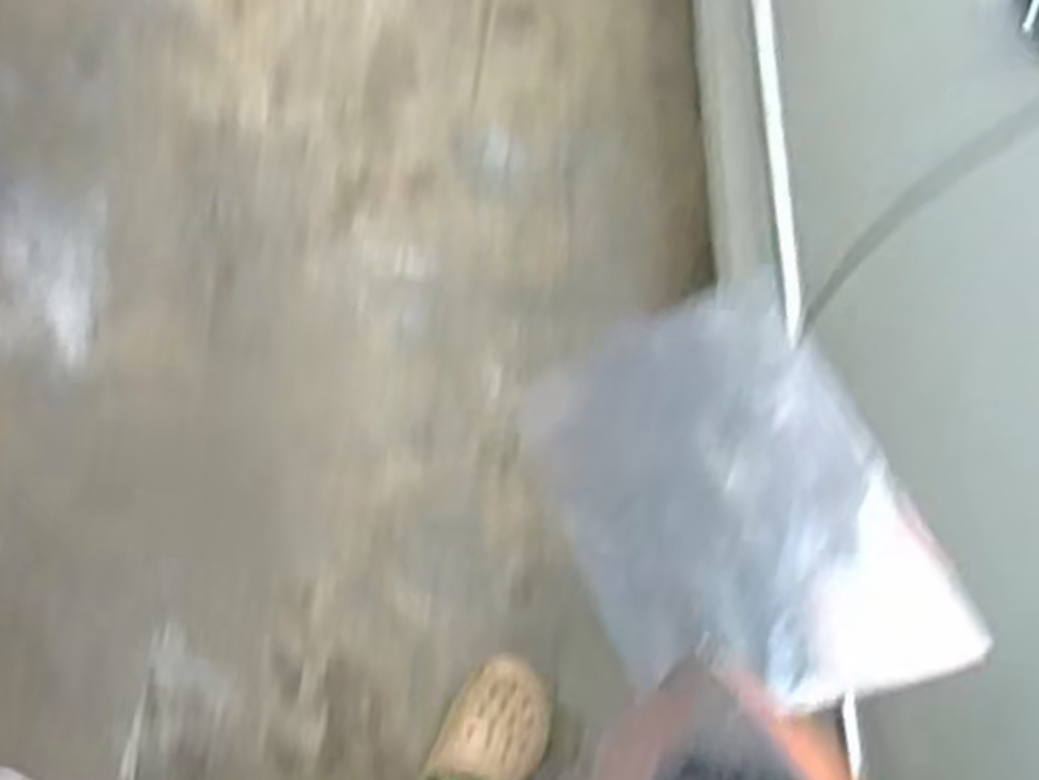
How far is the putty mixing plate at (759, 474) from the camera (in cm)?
38.5
